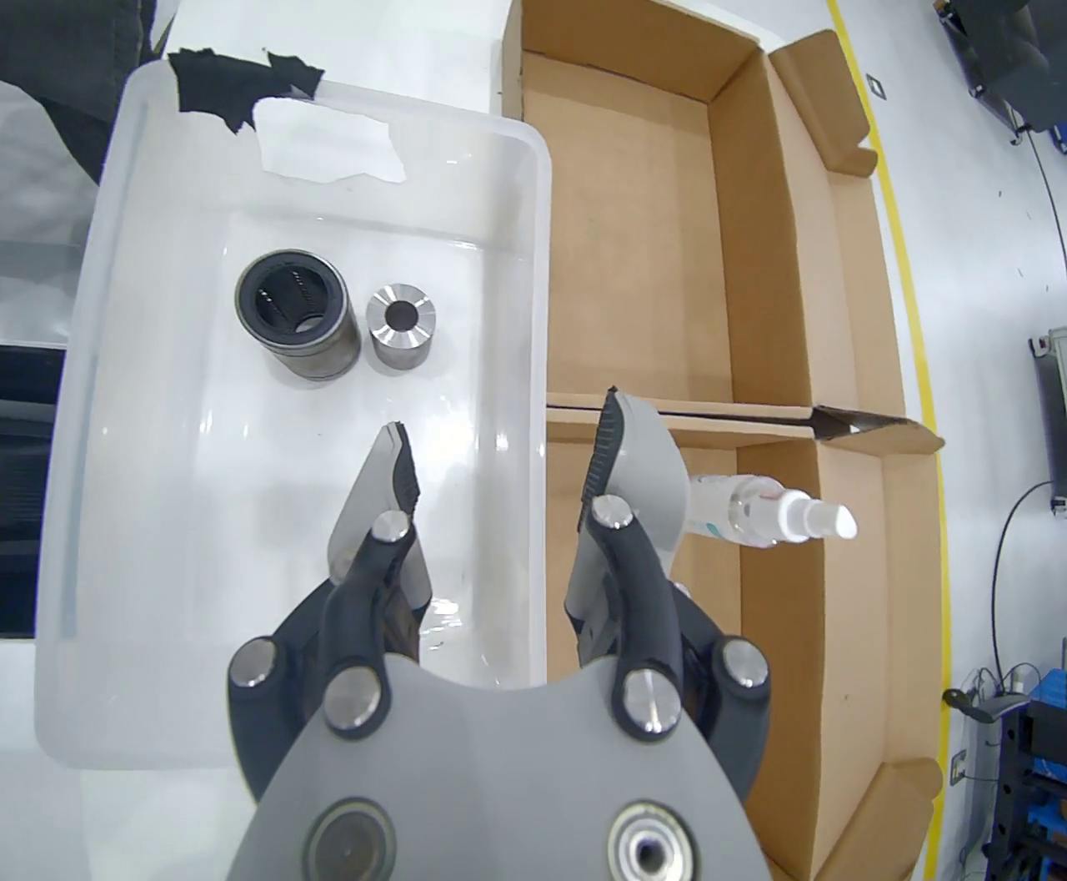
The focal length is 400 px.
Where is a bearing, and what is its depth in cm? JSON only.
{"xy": [293, 314], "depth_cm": 23.5}
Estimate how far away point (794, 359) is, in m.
0.287
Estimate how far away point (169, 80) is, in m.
0.164
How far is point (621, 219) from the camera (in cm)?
32.6
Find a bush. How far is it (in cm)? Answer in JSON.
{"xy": [403, 324], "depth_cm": 22.8}
